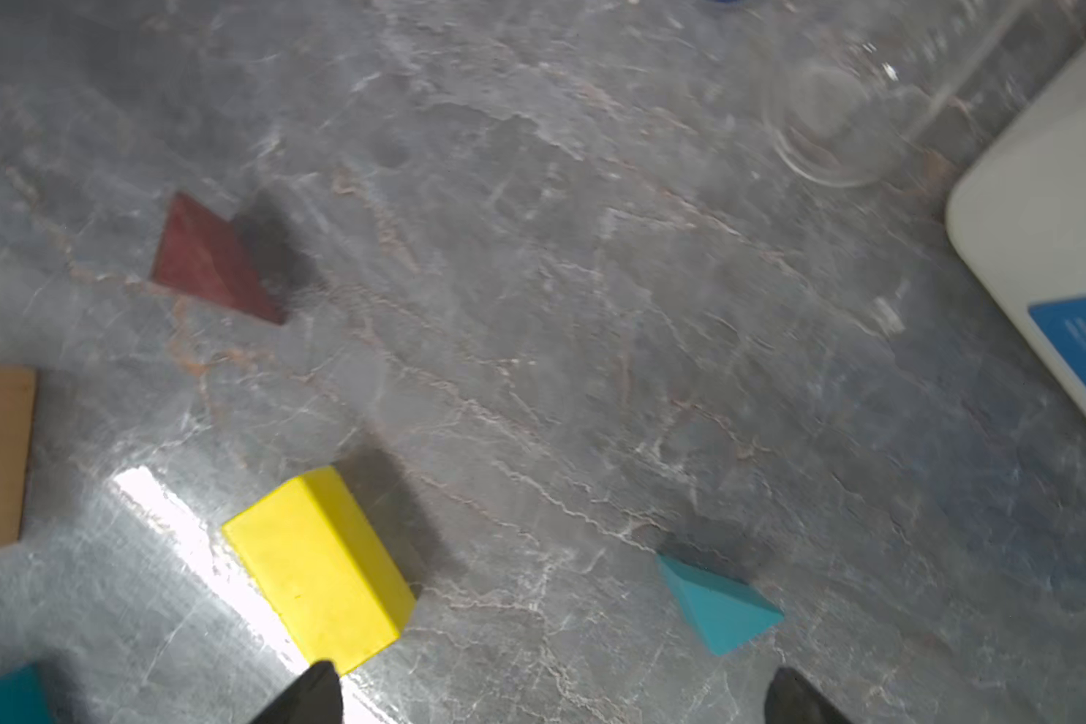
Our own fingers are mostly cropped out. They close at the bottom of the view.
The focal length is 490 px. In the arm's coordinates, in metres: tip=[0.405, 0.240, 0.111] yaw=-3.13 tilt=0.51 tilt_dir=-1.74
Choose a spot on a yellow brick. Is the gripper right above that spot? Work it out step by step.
Yellow brick: pixel (321, 567)
Spot straight below the gripper: (523, 566)
Gap right in the image ≈ -0.066 m
Gap up in the image ≈ 0.008 m
Image right, in the arm's axes = (cos(yaw), sin(yaw)) = (cos(-3.13), sin(-3.13)) = (-1.000, -0.012)
Image up, in the arm's axes = (-sin(yaw), cos(yaw)) = (0.012, -1.000)
Move = gap right * image right + gap up * image up = -0.066 * (-1.000, -0.012) + 0.008 * (0.012, -1.000) = (0.066, -0.007) m
Goal = tip + move = (0.405, 0.240) + (0.066, -0.007) = (0.471, 0.233) m
Length of the move = sqrt(0.066^2 + (-0.007)^2) = 0.066 m
Lined up (within 0.02 m)? 0.066 >= 0.02, so no
